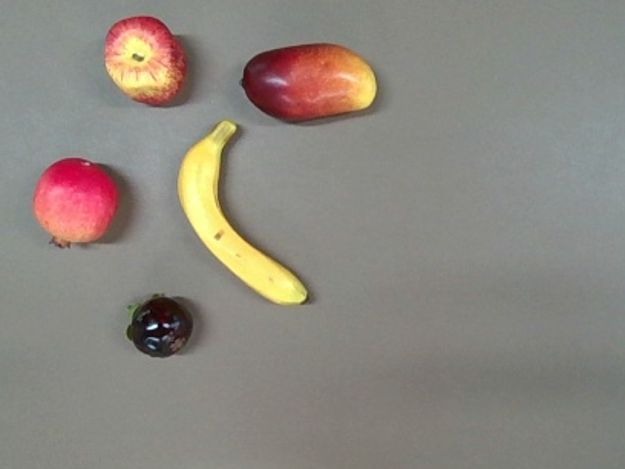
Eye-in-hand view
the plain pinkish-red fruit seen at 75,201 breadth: 77 mm
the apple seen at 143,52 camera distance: 518 mm
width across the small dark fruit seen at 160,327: 61 mm
